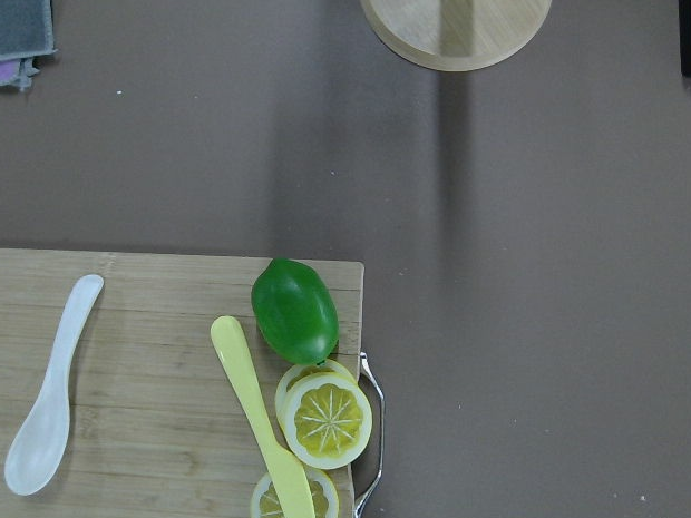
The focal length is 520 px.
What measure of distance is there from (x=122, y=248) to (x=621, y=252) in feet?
1.208

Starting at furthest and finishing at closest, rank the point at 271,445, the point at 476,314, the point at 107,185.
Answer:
the point at 107,185, the point at 476,314, the point at 271,445

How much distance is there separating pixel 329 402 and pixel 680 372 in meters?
0.245

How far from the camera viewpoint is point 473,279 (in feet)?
1.224

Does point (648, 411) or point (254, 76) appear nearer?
point (648, 411)

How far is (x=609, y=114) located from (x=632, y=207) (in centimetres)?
7.3

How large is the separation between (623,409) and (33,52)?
1.697 feet

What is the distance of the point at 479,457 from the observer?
35.7 centimetres

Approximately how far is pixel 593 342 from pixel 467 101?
19.8 cm

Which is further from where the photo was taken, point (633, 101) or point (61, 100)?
point (61, 100)

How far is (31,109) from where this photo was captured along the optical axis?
0.411 metres

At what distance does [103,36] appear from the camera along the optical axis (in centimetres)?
41.6

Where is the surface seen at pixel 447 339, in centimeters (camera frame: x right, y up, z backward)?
(7.3, -5.7, -36.8)

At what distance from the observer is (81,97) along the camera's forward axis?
1.344ft

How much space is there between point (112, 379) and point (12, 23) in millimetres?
296

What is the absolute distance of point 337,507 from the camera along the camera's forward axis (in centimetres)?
33.8

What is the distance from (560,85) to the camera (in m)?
0.388

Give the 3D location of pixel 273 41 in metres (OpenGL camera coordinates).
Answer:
(-0.057, 0.172, -0.407)

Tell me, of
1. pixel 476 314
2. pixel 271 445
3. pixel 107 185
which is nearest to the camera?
pixel 271 445

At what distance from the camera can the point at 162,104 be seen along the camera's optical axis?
15.95 inches

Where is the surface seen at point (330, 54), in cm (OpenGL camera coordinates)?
(-1.2, 16.1, -40.3)

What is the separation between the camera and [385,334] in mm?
371

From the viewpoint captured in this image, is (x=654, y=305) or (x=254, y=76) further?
(x=254, y=76)
